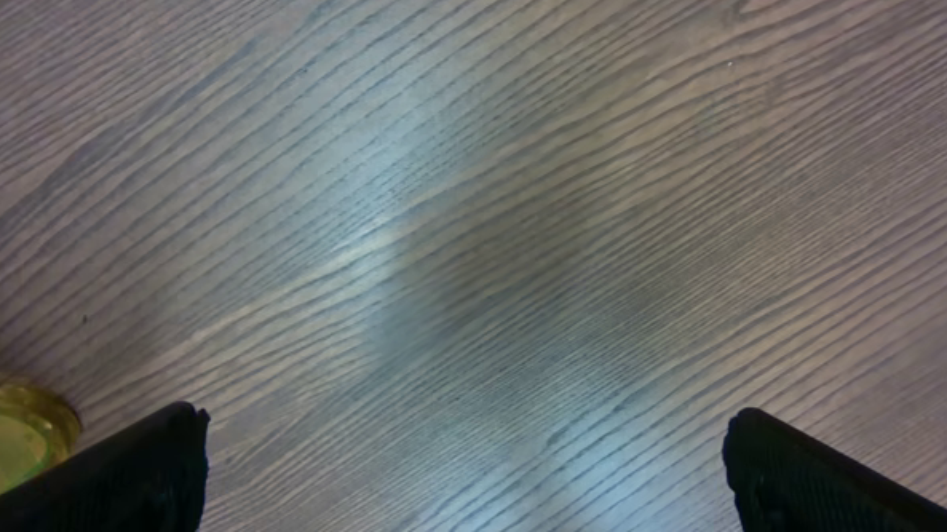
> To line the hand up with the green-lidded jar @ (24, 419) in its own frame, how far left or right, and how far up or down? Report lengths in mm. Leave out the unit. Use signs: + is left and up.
[243, -129]
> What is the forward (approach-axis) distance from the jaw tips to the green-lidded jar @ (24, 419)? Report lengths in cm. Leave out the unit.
13.6
